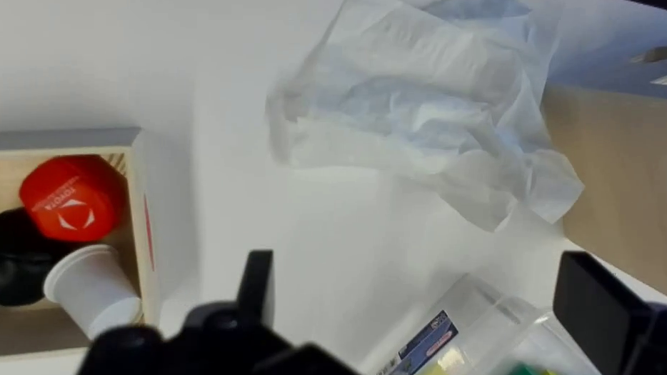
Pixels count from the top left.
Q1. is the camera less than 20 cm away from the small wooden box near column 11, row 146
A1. no

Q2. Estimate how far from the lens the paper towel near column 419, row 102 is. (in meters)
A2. 0.380 m

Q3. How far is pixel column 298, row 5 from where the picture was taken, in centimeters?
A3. 35.8 cm

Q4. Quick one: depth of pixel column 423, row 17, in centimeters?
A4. 37.2 cm

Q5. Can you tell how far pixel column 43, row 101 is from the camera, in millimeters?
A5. 338 mm

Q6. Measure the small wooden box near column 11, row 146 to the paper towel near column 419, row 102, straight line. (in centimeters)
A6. 26.4 cm

